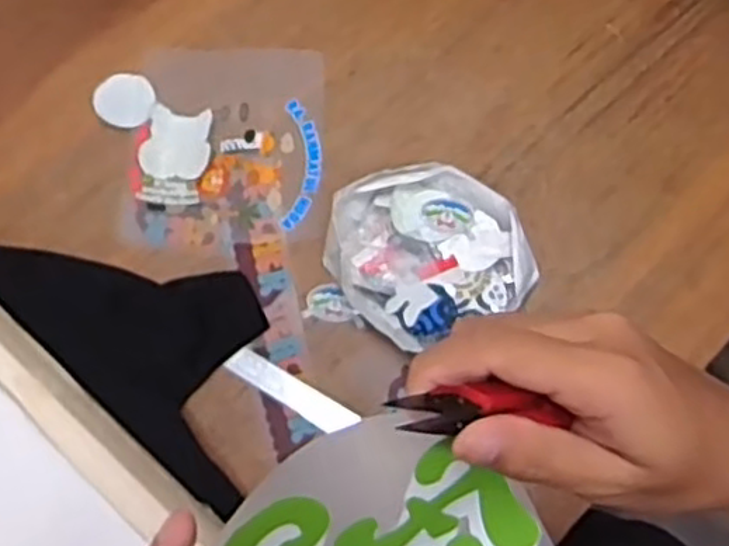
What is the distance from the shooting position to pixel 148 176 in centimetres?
89.7

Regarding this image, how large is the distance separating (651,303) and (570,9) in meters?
0.327

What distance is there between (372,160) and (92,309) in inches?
11.84

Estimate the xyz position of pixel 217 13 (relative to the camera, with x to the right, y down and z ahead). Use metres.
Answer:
(-0.154, -0.276, 0.940)

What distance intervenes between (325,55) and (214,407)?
376 mm

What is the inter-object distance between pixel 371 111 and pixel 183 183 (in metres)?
0.203

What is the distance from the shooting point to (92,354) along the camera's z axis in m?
0.815

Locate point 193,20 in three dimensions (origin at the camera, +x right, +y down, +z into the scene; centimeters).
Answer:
(-17.9, -26.8, 94.1)

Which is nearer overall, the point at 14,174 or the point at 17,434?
the point at 17,434

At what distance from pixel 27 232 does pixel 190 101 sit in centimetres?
20.5

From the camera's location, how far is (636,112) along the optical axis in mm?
893

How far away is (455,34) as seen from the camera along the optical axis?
3.031 feet

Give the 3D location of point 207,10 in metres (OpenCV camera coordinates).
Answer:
(-0.164, -0.279, 0.942)

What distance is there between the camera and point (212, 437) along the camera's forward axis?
0.828m

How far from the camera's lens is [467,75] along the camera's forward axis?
0.908 meters

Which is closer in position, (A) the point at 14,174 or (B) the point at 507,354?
(B) the point at 507,354

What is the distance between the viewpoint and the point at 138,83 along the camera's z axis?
92.3 cm

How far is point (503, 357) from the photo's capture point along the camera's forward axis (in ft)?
0.945

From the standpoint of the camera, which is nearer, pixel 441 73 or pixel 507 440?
pixel 507 440

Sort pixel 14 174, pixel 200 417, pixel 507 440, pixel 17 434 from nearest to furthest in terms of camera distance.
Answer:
pixel 507 440 → pixel 17 434 → pixel 200 417 → pixel 14 174

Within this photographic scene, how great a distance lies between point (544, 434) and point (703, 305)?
1.977 ft

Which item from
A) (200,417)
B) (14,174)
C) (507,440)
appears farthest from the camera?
(14,174)

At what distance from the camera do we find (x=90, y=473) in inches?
26.11
